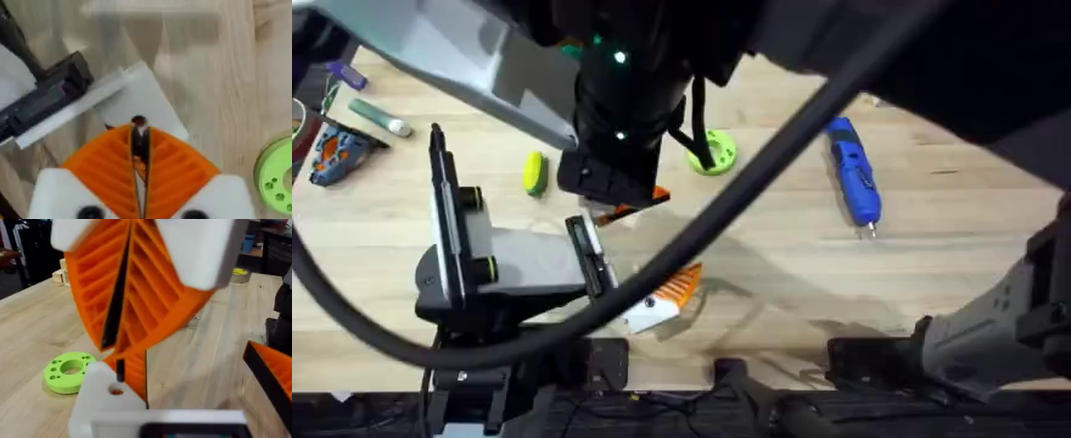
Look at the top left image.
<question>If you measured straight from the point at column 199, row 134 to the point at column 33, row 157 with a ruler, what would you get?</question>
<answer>18.4cm</answer>
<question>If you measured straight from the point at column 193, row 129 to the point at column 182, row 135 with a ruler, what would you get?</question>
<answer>18.6cm</answer>
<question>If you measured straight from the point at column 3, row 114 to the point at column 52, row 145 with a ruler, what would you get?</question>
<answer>21.3cm</answer>
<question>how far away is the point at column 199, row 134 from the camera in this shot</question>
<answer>42.2cm</answer>
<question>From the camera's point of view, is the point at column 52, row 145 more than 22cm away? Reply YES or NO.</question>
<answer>YES</answer>
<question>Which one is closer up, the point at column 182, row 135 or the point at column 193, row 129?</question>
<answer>the point at column 182, row 135</answer>
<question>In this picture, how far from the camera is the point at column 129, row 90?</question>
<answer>22.1cm</answer>
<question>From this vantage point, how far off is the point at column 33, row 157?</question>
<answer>41.4cm</answer>
